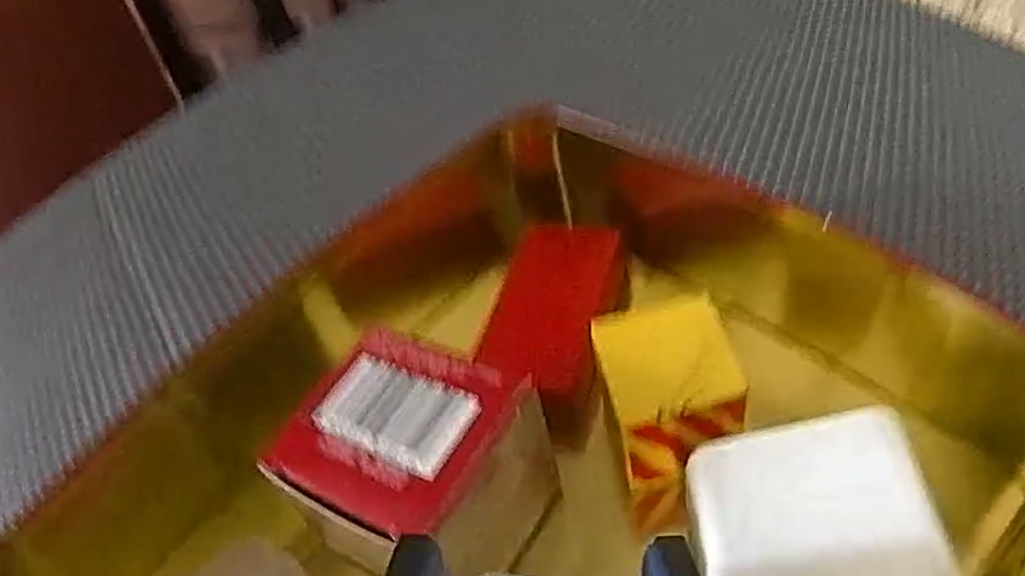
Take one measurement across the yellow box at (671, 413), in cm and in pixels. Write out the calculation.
True span ≈ 3.1 cm
Edge pixels: (618, 426), (748, 395)
Span in the image = √((748 − 618)² + (426 − 395)²) = 134 px
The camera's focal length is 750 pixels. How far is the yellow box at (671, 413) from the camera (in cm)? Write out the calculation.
Distance = focal length × true span / span in the image = 750 × 3.1 / 134 = 17.4 cm
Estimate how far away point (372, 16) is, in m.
0.409
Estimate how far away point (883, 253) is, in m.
0.167
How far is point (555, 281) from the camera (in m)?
0.214
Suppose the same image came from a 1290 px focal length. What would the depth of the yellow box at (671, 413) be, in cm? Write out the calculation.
Distance = focal length × true span / span in the image = 1290 × 3.1 / 134 = 29.8 cm
